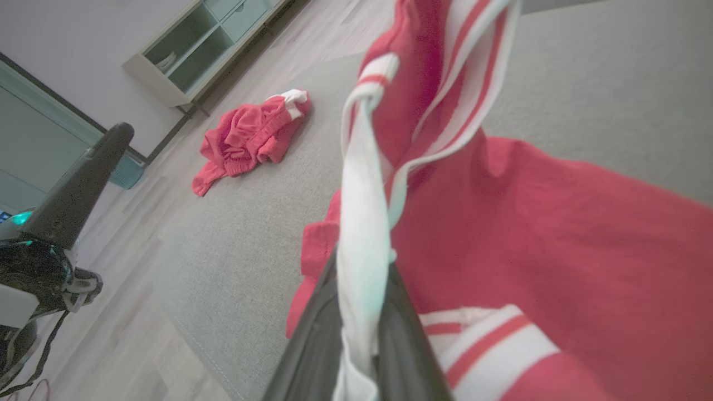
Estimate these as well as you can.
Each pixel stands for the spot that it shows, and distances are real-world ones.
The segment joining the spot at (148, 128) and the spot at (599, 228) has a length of 252 centimeters.
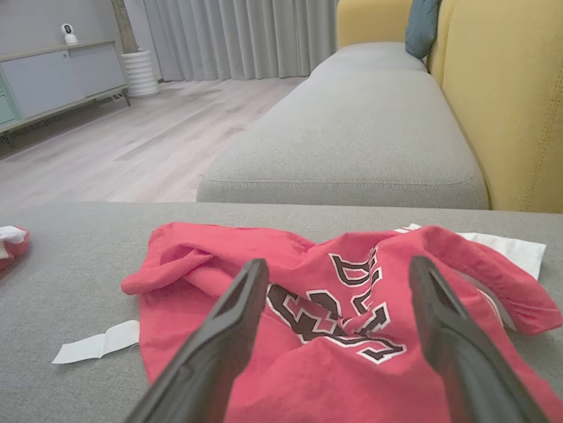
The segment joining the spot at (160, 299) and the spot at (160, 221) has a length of 19 centimeters.
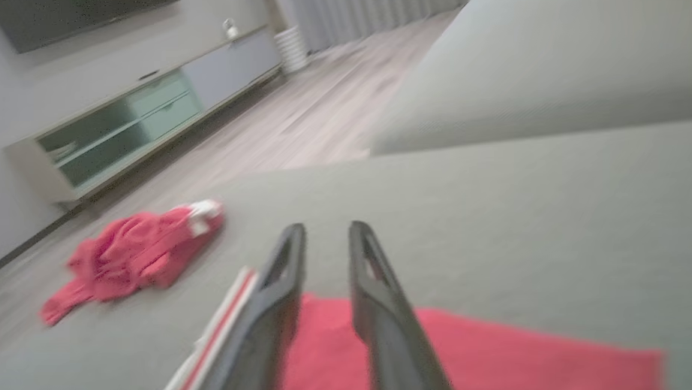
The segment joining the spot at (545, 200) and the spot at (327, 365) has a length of 19 centimeters.
